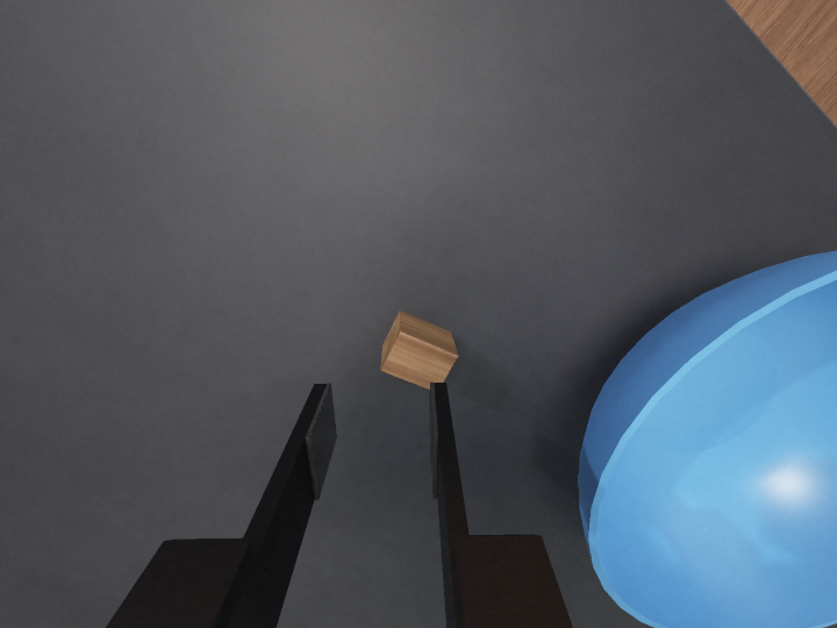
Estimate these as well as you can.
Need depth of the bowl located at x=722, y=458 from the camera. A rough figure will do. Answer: 205 mm
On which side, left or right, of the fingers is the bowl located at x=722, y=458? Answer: right
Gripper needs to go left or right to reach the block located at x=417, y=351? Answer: right
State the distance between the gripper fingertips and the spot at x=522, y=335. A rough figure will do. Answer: 95 mm
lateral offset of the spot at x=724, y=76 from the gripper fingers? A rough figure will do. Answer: right: 130 mm
